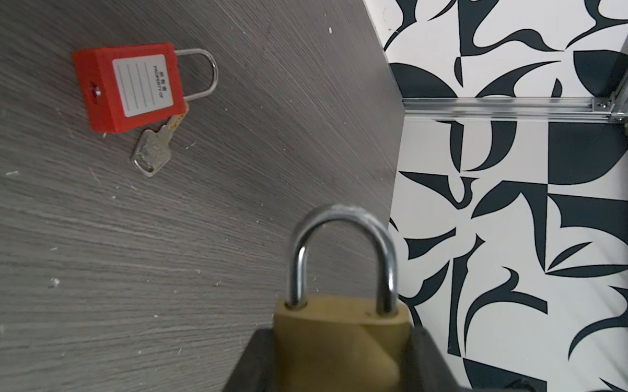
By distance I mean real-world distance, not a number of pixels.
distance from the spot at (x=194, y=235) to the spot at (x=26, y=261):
10.0 cm
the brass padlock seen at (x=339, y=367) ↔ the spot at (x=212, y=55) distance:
22.8 cm
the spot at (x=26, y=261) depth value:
17.4 cm
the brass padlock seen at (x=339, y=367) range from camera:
9.2 cm
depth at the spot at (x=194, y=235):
26.3 cm
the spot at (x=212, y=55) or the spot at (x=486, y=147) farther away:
the spot at (x=486, y=147)
